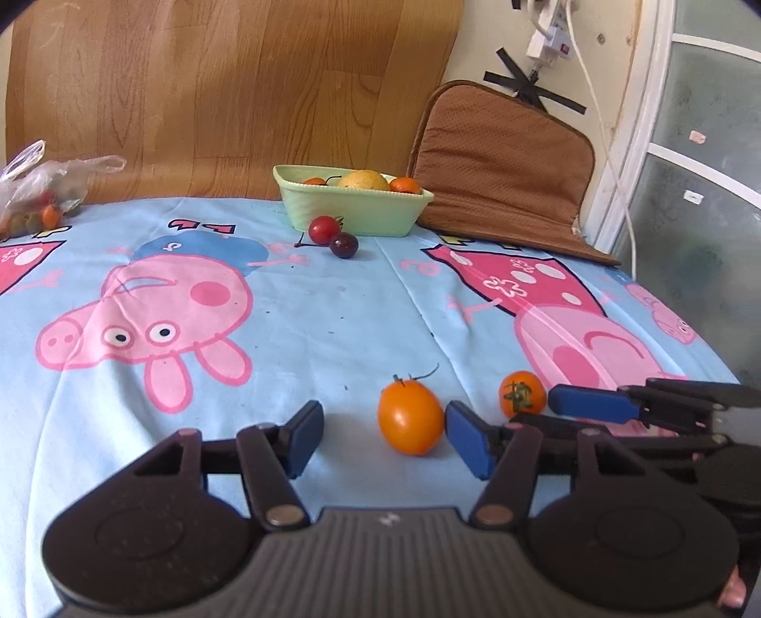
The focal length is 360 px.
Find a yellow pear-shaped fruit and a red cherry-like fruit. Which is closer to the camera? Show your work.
Yellow pear-shaped fruit: pixel (360, 178), depth ≈ 35.9 cm
Red cherry-like fruit: pixel (323, 228), depth ≈ 31.8 cm
Compare the depths: 31.8 < 35.9
Closer to the camera: red cherry-like fruit
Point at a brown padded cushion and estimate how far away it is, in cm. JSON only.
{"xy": [505, 170], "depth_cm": 54.9}
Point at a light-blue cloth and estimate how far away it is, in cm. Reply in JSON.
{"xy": [218, 327], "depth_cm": 20.3}
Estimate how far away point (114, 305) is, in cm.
19.3
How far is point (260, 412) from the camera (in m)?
0.160
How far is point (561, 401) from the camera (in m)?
0.191
